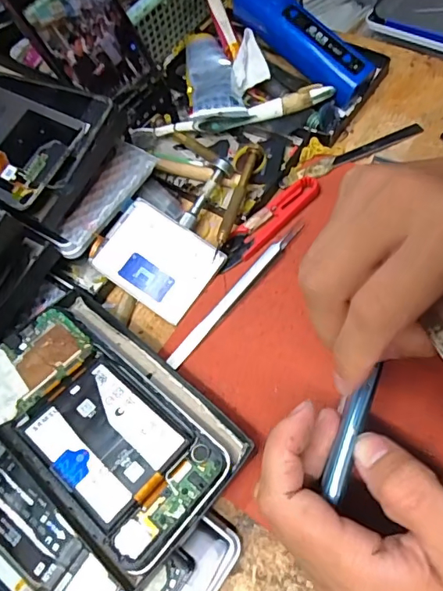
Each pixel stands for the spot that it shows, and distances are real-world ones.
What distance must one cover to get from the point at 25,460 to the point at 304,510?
0.172 metres

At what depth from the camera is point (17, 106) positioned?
34.6 centimetres

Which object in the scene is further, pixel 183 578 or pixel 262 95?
pixel 262 95

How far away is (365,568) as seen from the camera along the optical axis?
177 millimetres

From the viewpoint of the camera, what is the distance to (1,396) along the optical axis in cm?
29.8

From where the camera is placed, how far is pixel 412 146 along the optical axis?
37.3 cm

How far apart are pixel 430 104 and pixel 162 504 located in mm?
365

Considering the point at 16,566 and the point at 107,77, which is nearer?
the point at 16,566

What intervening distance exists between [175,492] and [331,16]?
607 mm

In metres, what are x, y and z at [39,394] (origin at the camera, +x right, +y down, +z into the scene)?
(-0.108, 0.059, 0.300)

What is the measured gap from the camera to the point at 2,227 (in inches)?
11.45

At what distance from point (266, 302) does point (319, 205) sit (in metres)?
0.091

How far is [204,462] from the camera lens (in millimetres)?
267

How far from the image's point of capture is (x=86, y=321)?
337 millimetres

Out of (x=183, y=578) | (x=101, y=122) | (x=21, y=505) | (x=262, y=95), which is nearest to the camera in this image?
(x=183, y=578)

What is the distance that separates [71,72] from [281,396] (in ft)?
0.929

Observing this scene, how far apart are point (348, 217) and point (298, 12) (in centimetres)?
26.7

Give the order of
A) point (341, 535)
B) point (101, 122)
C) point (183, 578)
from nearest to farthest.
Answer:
point (341, 535)
point (183, 578)
point (101, 122)

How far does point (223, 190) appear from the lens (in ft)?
1.256

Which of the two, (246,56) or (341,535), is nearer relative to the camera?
(341,535)

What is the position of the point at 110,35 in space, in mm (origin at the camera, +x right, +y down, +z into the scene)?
(-84, -201, 378)

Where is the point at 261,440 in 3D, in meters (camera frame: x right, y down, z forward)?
(0.025, 0.088, 0.292)

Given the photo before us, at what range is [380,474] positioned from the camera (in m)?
0.191
